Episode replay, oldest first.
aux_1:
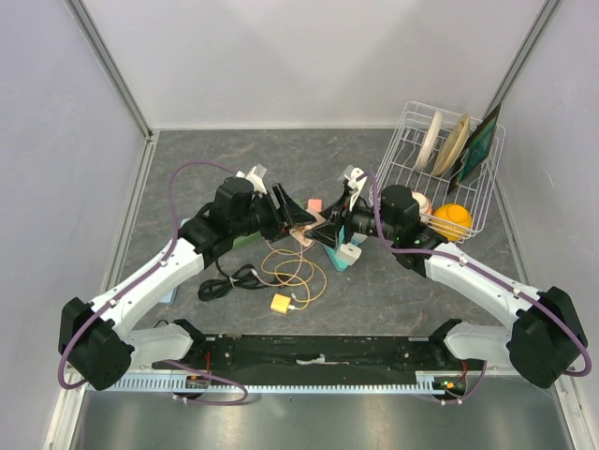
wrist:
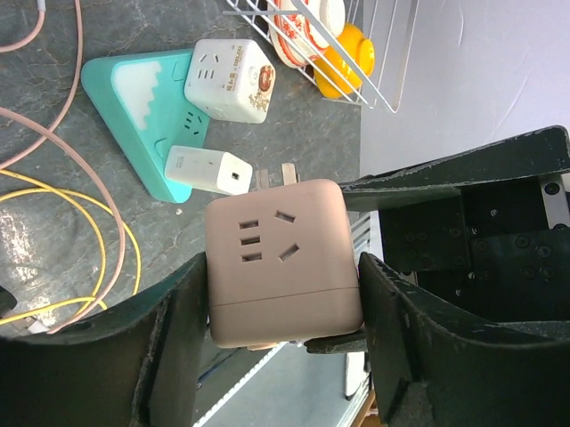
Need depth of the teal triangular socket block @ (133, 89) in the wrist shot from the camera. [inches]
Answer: 10.1in
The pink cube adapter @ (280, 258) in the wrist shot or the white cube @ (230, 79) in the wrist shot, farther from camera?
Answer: the white cube
